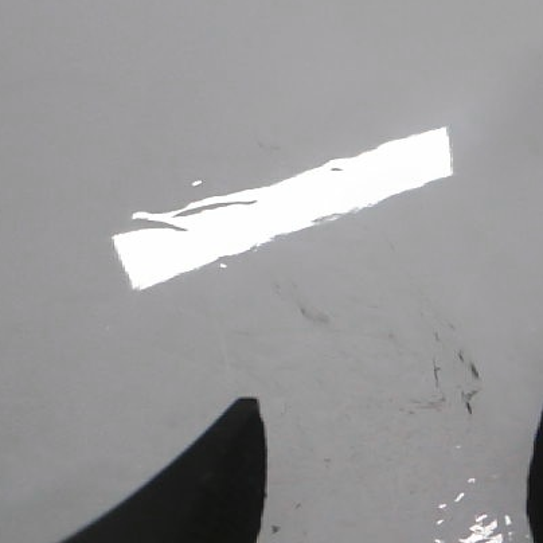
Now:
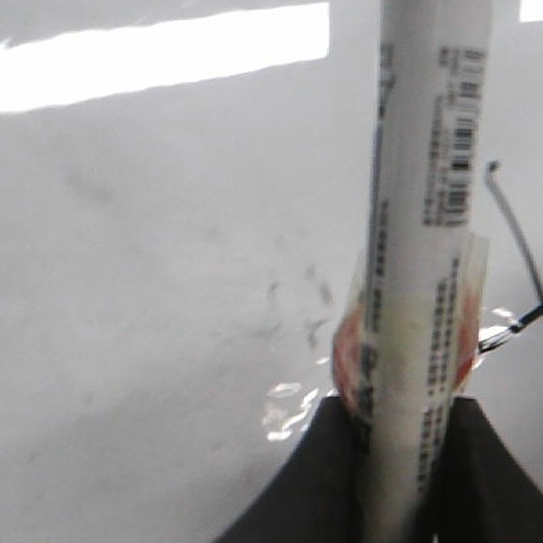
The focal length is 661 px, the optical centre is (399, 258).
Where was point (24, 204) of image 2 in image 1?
[273, 334]
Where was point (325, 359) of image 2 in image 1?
[481, 421]
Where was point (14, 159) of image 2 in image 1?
[263, 306]
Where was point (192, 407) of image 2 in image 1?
[393, 462]
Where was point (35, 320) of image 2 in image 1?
[288, 409]
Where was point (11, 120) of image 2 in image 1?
[259, 281]
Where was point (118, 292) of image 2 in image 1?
[335, 385]
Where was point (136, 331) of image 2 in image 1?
[349, 410]
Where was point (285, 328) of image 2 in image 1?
[448, 400]
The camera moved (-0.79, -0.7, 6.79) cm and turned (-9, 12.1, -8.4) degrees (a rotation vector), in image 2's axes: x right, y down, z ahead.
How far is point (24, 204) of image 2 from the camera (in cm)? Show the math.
Same point in image 1: (273, 334)
Lens distortion: small
Corrected for the turn = (273, 334) rotated by (9, -12.1, 8.4) degrees = (118, 200)
Disparity in x = 118 - 24 = 94 px
Pixels from centre = 118 - 399 = -281 px
Depth = (focal length * move right - pixels from centre * move ahead) / disparity = (661 * (-0.79) - (-281) * 6.79) / 94 = (-522.19 - (-1907.99)) / 94 = 1385.8 / 94 = 14.7 cm
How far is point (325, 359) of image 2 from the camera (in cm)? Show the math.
Same point in image 1: (481, 421)
Lens distortion: small
Corrected for the turn = (481, 421) rotated by (9, -12.1, 8.4) degrees = (324, 314)
Disparity in y = 314 - 359 = -45 px
Pixels from centre = 314 - 258 = 56 px
Depth = (focal length * move down - pixels from centre * move ahead) / disparity = (661 * (-0.7) - 56 * 6.79) / (-45) = (-462.7 - 380.24) / (-45) = -842.94 / (-45) = 18.7 cm
